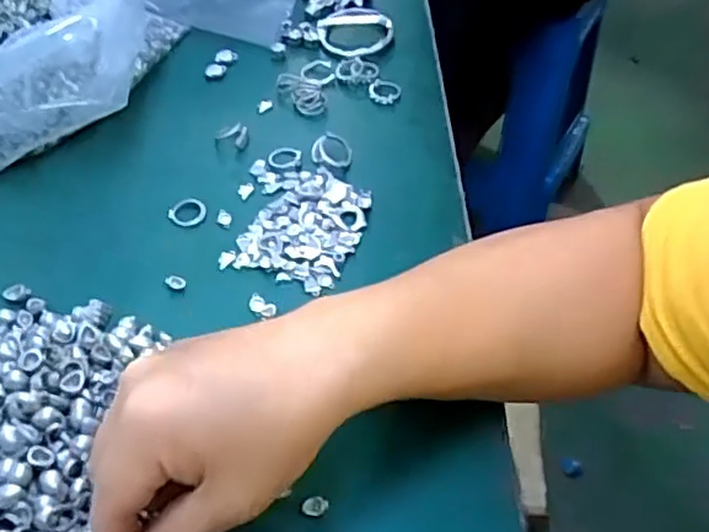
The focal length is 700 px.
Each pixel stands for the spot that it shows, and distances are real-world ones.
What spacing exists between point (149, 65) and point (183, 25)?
6.7cm

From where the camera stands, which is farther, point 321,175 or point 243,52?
point 243,52

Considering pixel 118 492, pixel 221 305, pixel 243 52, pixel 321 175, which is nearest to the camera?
pixel 118 492

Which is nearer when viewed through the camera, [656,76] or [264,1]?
[264,1]

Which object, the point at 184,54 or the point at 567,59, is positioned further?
the point at 567,59

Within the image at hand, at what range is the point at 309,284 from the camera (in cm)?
38.7

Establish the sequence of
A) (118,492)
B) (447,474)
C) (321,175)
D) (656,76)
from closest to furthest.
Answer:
1. (118,492)
2. (447,474)
3. (321,175)
4. (656,76)

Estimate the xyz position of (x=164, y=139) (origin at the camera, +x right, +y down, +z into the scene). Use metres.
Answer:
(-0.130, -0.086, 0.462)

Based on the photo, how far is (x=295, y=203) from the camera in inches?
16.66

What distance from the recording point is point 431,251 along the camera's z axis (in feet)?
1.331

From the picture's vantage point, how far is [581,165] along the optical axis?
137.8 centimetres

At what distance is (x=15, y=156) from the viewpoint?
431 mm

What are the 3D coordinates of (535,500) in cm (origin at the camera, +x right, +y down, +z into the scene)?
(24.5, 32.1, 100.4)

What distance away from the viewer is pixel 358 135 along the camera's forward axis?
467 millimetres

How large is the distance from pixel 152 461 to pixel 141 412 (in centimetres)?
1.7

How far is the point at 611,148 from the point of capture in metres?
1.422

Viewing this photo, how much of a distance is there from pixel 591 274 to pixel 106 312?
0.243m

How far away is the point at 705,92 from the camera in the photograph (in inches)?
61.08

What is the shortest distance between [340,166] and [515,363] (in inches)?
7.46

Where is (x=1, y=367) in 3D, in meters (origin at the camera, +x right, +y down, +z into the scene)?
(-0.168, 0.048, 0.326)

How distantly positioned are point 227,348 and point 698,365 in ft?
0.633

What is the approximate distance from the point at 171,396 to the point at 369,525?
11.3cm

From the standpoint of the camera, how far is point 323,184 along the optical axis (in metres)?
0.435
